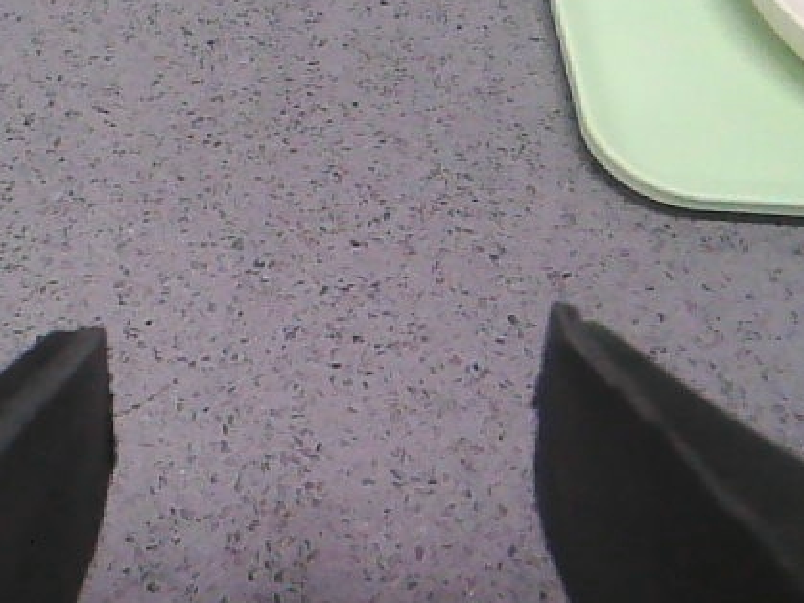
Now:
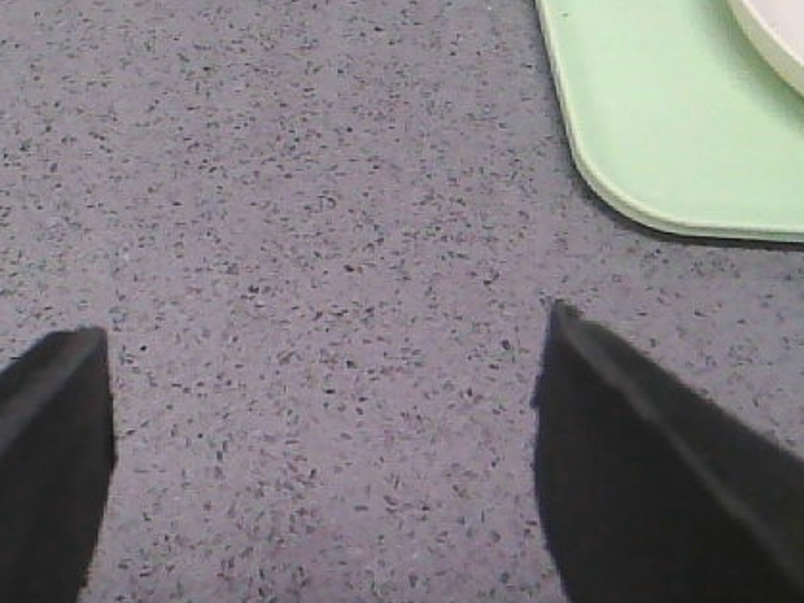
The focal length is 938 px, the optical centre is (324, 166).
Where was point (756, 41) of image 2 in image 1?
[767, 13]
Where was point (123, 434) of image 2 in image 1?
[129, 409]
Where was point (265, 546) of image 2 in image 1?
[271, 519]
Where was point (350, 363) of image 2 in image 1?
[356, 338]
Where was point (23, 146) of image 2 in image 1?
[27, 121]
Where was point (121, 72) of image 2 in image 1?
[125, 45]
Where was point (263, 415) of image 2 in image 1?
[269, 389]
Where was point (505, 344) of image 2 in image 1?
[512, 319]
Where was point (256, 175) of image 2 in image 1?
[261, 150]
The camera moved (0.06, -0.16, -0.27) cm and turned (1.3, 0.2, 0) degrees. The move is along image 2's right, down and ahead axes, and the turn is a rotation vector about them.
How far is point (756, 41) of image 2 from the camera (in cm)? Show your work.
In image 1: (767, 13)
Lens distortion: small
With the camera's turn undone = (767, 13) rotated by (-1.3, -0.2, 0) degrees = (761, 35)
Parallax in y = 35 - 41 = -6 px, too small to triangulate
Depth ≈ 36.3 cm
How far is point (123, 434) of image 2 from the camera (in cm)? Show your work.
In image 1: (129, 409)
Lens distortion: small
With the camera's turn undone = (129, 409) rotated by (-1.3, -0.2, 0) degrees = (124, 432)
Parallax in y = 432 - 434 = -2 px, too small to triangulate
Depth ≈ 25.2 cm
